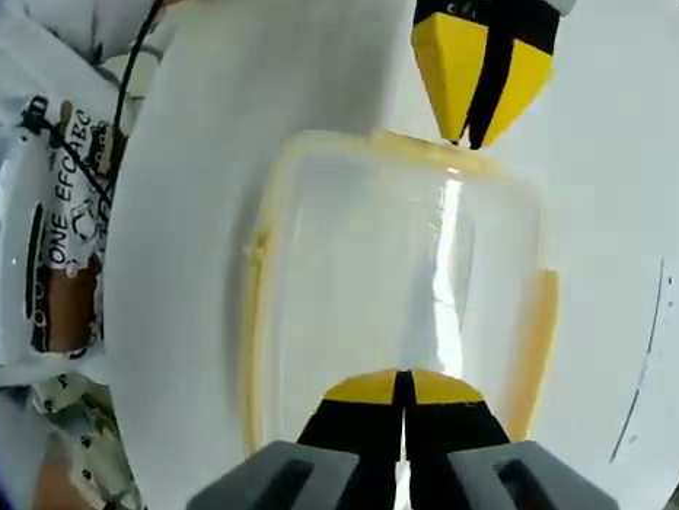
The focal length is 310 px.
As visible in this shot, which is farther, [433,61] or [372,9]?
[372,9]

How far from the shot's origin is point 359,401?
0.085m

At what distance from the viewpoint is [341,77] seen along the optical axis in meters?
0.198

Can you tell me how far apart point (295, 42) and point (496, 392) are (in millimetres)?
319

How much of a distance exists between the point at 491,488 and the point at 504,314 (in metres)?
0.189

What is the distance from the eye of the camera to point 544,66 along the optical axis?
3.06 inches

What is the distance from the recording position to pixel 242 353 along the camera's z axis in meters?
0.198

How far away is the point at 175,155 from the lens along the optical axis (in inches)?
7.64

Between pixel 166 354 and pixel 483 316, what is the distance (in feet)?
0.778

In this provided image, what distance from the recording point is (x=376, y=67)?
0.652 feet

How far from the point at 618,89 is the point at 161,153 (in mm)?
477

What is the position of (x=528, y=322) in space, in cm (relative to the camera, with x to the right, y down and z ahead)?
(14.6, 5.7, 20.6)

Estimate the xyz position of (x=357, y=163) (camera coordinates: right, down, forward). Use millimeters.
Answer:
(11, -61, 199)

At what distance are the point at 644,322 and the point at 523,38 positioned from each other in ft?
1.161

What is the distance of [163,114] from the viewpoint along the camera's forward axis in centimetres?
19.3

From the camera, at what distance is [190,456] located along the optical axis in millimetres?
196

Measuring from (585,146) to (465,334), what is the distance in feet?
0.697

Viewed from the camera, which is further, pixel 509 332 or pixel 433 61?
pixel 509 332

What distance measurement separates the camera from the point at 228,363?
19.7 cm

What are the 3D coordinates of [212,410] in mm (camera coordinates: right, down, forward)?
(-101, 116, 197)

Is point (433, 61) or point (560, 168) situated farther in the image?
point (560, 168)
